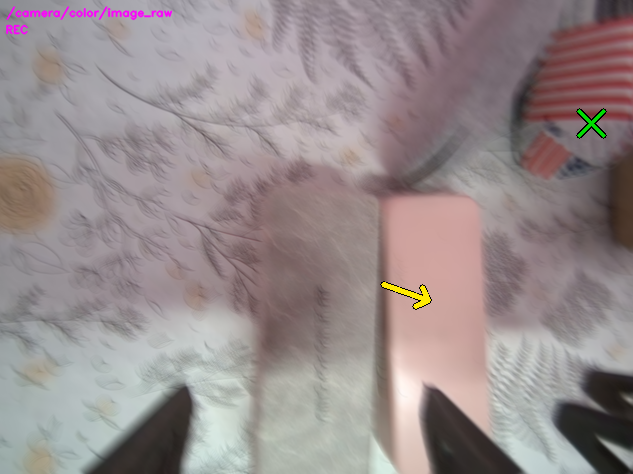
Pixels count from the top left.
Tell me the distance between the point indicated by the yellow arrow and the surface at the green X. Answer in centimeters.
14.1 cm
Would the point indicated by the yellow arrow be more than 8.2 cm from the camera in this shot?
Yes
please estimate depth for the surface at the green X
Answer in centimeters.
16.3 cm
